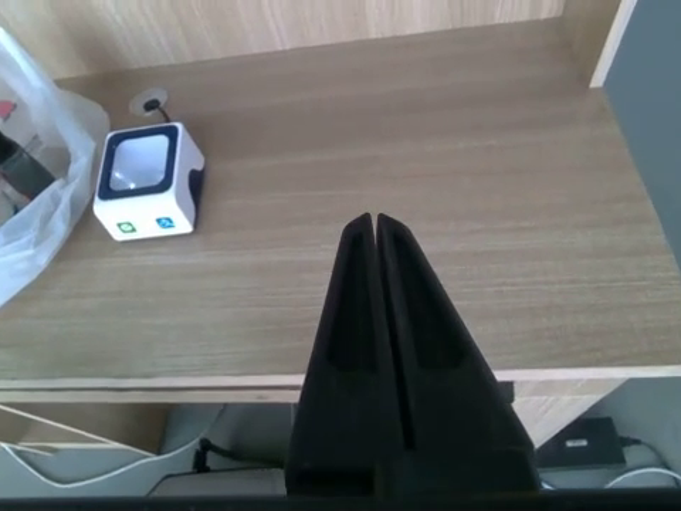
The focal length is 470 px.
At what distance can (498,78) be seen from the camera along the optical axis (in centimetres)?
57.6

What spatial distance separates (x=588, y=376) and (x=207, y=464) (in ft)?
2.923

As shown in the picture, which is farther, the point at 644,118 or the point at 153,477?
the point at 644,118

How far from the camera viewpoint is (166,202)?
46.6 centimetres

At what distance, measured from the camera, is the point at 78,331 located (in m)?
0.449

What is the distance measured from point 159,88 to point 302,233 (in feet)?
1.176

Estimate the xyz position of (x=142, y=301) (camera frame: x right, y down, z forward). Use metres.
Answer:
(-0.197, 0.046, 0.459)

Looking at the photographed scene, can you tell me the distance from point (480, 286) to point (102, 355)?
35.5cm

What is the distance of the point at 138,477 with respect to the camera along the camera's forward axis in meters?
1.026

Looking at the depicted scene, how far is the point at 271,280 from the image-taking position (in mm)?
455

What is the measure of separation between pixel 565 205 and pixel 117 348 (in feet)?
1.490

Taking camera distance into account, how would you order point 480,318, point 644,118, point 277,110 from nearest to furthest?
1. point 480,318
2. point 277,110
3. point 644,118

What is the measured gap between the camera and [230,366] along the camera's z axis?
40.8 centimetres

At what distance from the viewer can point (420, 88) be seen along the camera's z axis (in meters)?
0.588

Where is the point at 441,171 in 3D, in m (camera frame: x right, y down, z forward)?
(0.110, -0.092, 0.505)

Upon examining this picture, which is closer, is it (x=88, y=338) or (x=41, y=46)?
(x=88, y=338)

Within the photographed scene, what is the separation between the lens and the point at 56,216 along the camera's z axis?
0.491 meters

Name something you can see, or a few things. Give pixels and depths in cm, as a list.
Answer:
- scanner [146, 180]: 47.9 cm
